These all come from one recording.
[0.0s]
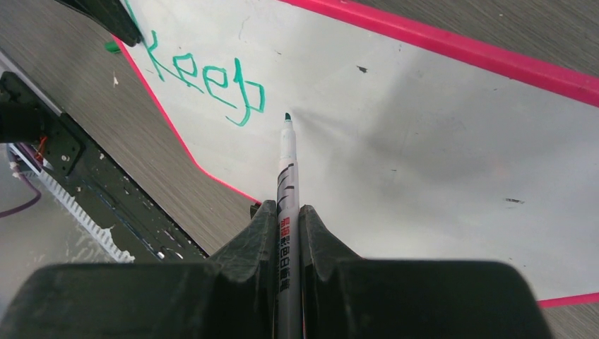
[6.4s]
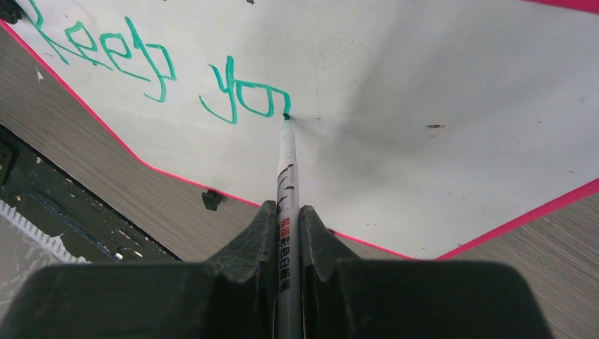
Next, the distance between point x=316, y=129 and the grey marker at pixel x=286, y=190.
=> Around 5.4 centimeters
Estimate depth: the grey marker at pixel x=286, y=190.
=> Around 13.7 centimeters
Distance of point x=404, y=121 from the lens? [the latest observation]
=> Around 14.5 centimeters
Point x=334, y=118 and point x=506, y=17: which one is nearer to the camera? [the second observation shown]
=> Point x=506, y=17
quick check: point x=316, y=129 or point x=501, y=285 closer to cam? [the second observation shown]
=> Point x=501, y=285
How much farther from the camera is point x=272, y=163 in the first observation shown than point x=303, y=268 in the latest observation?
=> 16.5 centimeters
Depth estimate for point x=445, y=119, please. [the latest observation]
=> Around 13.4 centimeters
